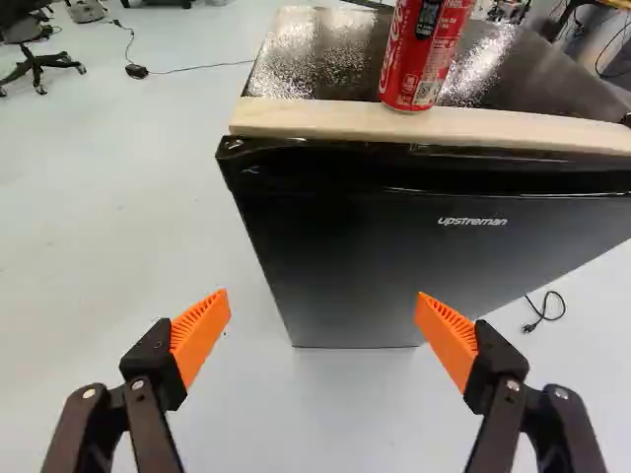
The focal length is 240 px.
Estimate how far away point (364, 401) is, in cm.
75.4
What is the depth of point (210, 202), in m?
1.159
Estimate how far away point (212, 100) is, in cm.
170.4
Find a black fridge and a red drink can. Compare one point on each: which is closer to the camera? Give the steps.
Black fridge: at (345, 256), depth ≈ 31.2 cm
Red drink can: at (425, 58), depth ≈ 18.4 cm
Compare the depths: 18.4 < 31.2
Closer to the camera: red drink can
